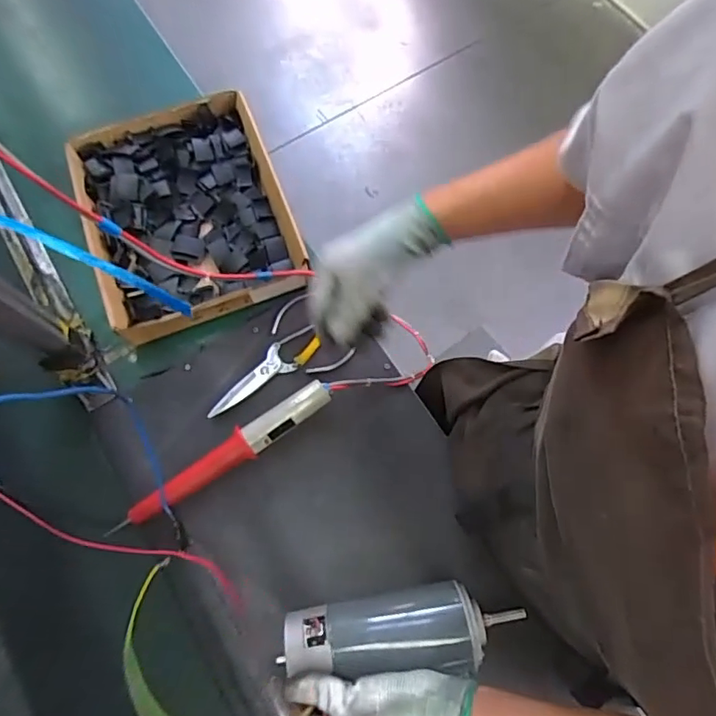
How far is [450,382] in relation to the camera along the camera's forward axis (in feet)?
2.006

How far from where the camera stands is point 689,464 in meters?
0.185

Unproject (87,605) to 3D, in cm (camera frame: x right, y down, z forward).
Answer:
(-30.4, 27.8, 59.5)

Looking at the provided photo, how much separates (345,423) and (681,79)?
48.0 centimetres

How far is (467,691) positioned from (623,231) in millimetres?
378

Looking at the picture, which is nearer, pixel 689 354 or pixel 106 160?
pixel 689 354

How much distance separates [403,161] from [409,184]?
11.5 cm

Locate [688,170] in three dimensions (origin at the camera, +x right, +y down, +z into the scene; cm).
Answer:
(11.5, -6.5, 18.4)

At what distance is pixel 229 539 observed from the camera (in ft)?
1.897

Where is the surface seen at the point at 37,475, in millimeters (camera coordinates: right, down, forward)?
(-374, 138, 618)

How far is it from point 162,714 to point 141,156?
0.662 metres

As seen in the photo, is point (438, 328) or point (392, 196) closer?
point (438, 328)

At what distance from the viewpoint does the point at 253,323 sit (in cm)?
68.7

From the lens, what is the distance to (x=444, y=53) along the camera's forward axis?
1.996 m

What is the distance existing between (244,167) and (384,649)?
622 millimetres

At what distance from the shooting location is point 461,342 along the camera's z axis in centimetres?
149.6

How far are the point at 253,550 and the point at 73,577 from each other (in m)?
0.218

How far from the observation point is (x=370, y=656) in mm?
506

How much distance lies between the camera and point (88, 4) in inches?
38.14

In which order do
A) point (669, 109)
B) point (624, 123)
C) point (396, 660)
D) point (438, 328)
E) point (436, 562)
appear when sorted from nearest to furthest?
point (669, 109) → point (624, 123) → point (396, 660) → point (436, 562) → point (438, 328)

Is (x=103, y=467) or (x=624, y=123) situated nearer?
(x=624, y=123)

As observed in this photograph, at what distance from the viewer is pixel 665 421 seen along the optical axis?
0.194 m

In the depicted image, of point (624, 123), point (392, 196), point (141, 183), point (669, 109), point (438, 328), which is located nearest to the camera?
point (669, 109)
